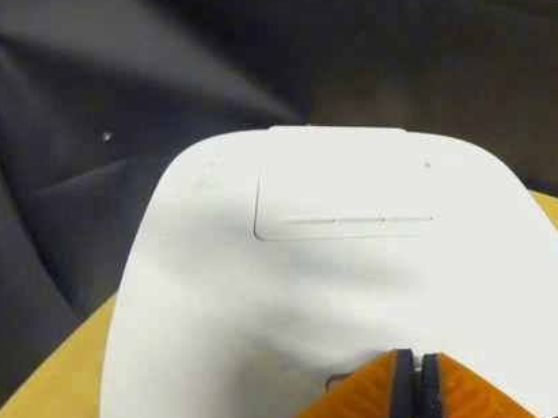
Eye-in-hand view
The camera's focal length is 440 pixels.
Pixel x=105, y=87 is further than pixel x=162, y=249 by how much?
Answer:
38.9 centimetres
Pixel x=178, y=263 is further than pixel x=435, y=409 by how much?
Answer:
11.0 centimetres
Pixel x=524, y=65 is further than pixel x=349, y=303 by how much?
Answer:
16.8 centimetres
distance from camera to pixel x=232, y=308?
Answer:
19.1 centimetres
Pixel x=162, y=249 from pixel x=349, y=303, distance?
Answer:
10.2 centimetres
